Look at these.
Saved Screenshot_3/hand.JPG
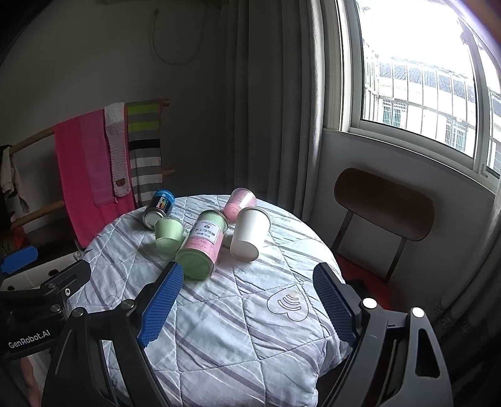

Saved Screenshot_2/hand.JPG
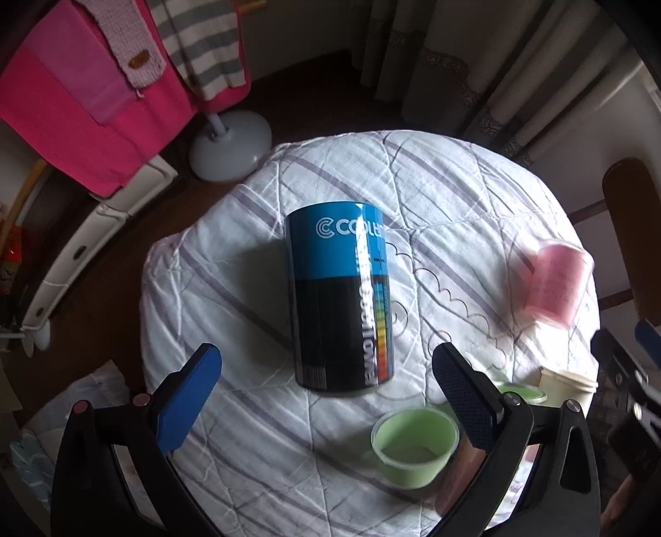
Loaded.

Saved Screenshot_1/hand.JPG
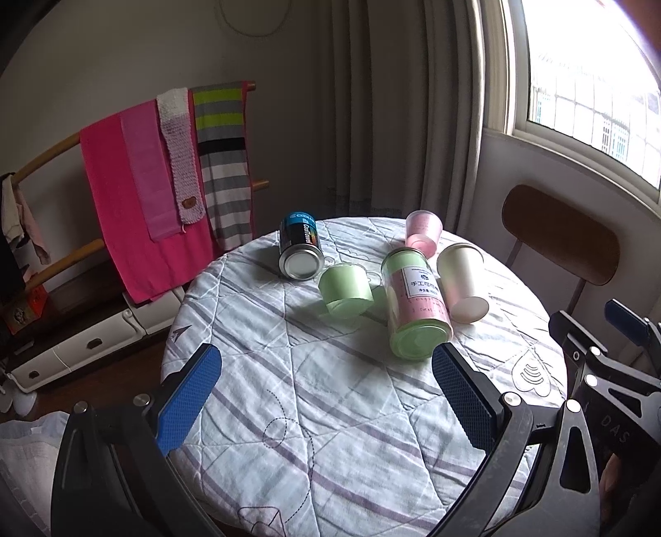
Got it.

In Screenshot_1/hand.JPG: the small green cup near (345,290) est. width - 5.7 cm.
